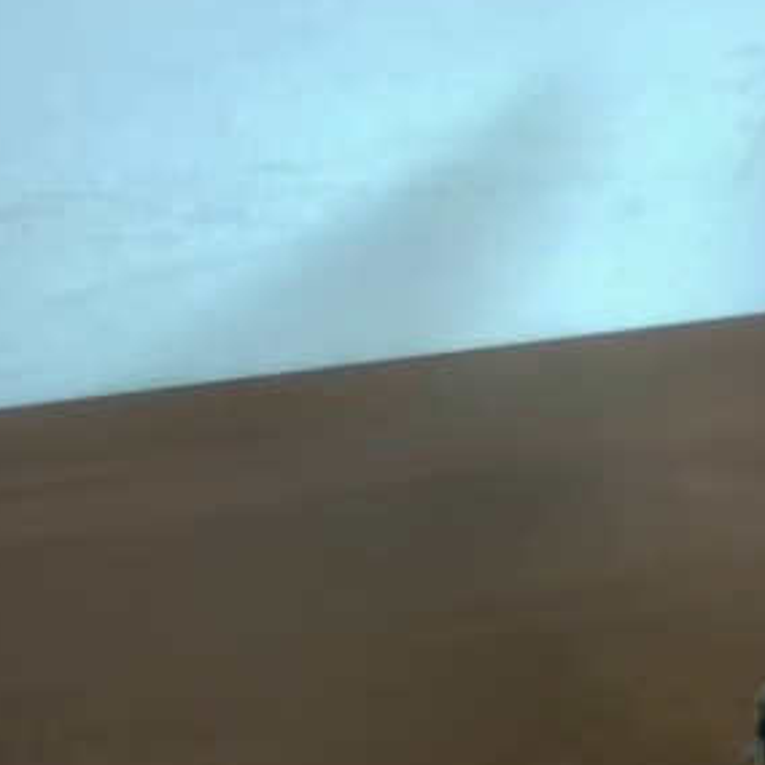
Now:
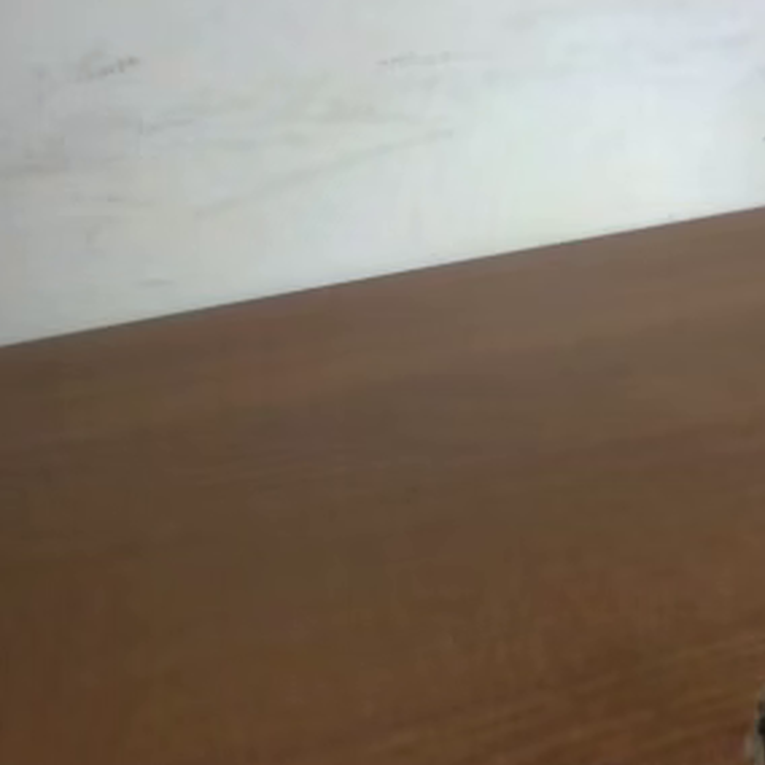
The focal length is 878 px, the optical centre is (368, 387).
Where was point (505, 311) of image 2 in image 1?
[363, 431]
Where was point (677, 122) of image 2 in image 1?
[542, 247]
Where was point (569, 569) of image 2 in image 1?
[407, 753]
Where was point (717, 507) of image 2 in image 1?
[556, 682]
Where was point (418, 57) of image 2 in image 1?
[292, 167]
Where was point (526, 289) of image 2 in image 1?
[386, 406]
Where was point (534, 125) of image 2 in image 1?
[404, 240]
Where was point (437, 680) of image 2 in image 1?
out of view
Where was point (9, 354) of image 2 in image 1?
out of view
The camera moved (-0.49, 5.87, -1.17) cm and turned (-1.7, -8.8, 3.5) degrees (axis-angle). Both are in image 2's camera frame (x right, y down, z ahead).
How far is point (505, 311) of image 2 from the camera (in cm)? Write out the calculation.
In image 1: (363, 431)
Lens distortion: small
With the camera's turn undone = (363, 431) rotated by (1.7, 8.8, -3.5) degrees = (501, 401)
Shift in y = 401 − 311 = 90 px
Pixels from centre = 401 − 387 = 14 px
Depth = (focal length × move down − pixels from centre × move ahead) / shift = (878 × 5.87 − 14 × (-1.17)) / 90 = (5153.86 − (-16.38)) / 90 = 5170.24 / 90 = 57.4 cm
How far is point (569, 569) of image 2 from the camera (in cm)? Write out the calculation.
In image 1: (407, 753)
Lens distortion: small
With the camera's turn undone = (407, 753) rotated by (1.7, 8.8, -3.5) degrees = (565, 723)
Shift in y = 723 − 569 = 154 px
Pixels from centre = 723 − 387 = 336 px
Depth = (focal length × move down − pixels from centre × move ahead) / shift = (878 × 5.87 − 336 × (-1.17)) / 154 = (5153.86 − (-393.12)) / 154 = 5546.98 / 154 = 36.0 cm
